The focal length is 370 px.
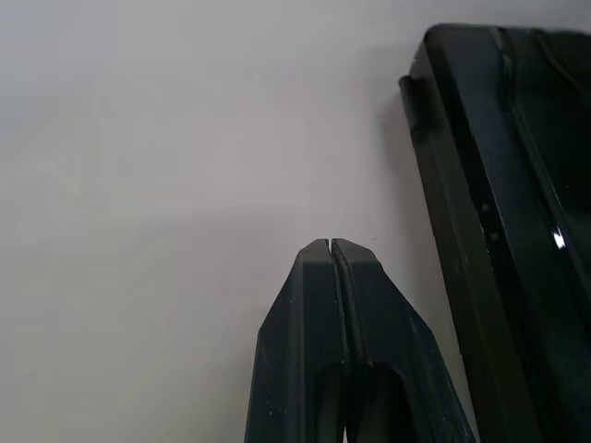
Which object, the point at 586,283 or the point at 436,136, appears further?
the point at 436,136

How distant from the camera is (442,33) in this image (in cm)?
13.2

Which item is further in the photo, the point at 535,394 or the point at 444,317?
the point at 444,317

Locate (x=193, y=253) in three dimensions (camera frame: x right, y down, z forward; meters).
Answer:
(-0.033, 0.010, 0.118)

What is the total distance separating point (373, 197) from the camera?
0.13 metres

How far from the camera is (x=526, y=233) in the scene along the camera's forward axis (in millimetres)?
95

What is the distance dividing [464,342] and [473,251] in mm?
28

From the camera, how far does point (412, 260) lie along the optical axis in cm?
12.2

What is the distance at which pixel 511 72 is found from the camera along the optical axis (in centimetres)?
12.7

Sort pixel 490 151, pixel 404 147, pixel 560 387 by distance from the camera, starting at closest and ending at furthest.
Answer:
pixel 560 387 → pixel 490 151 → pixel 404 147

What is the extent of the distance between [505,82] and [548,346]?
88mm

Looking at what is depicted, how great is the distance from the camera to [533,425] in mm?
83

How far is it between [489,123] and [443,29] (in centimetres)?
4.4

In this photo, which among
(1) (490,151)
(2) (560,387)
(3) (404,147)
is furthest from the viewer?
(3) (404,147)

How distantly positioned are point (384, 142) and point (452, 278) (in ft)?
0.20

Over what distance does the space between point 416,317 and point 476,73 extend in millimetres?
101

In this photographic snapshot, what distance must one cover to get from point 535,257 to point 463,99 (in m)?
0.06

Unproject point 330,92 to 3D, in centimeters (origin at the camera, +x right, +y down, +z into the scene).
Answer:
(1.5, -5.5, 15.3)

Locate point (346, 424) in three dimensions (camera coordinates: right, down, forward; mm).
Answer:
(9, 35, 62)

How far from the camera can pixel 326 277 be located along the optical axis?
0.07 metres

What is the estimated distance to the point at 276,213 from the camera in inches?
4.89

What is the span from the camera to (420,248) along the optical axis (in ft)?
0.41
